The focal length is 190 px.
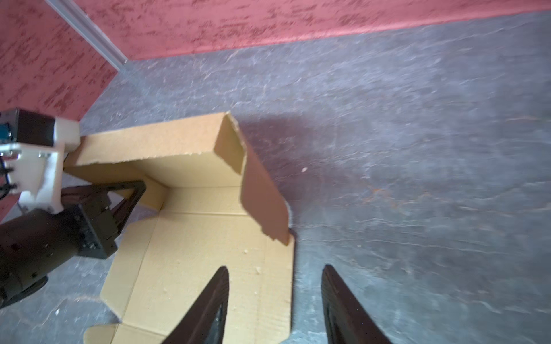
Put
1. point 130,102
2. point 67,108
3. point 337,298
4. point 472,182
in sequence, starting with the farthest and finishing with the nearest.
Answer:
point 67,108
point 130,102
point 472,182
point 337,298

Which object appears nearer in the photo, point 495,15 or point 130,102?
point 495,15

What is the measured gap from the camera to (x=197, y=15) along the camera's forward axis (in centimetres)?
46.3

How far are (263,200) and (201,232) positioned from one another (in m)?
0.154

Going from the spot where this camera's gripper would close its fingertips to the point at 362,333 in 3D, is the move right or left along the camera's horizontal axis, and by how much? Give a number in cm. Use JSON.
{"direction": "right", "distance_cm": 2.8}

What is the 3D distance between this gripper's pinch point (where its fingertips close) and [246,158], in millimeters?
83

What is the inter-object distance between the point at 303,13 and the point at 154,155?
39.6 centimetres

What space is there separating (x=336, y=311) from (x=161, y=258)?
0.286m

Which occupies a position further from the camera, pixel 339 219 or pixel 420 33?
pixel 420 33

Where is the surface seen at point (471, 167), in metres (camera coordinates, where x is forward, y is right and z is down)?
(0.218, 0.225, 0.001)

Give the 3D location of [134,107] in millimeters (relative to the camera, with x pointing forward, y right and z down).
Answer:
(489, -347, -141)

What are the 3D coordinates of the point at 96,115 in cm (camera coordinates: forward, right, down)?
(52.9, -48.1, -13.2)

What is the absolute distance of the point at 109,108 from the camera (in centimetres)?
52.6

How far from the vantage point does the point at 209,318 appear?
0.069 metres

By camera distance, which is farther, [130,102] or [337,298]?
[130,102]

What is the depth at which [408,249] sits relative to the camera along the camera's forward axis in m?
0.202

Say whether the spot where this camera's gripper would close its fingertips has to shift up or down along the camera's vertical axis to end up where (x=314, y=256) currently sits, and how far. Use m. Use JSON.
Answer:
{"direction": "down", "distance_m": 0.047}

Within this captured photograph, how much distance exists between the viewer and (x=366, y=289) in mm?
198

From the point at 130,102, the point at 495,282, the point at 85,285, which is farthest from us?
the point at 130,102

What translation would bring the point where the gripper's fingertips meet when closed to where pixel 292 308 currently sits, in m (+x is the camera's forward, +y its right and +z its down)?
(0.115, 0.023, 0.093)

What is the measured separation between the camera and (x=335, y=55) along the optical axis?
0.361 m

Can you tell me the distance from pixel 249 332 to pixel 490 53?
464mm

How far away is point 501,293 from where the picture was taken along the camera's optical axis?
0.169 meters

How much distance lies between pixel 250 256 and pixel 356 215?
13.9 centimetres

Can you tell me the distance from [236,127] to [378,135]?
206mm

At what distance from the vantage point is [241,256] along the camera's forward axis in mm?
248

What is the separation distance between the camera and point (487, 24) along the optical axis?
0.295 m
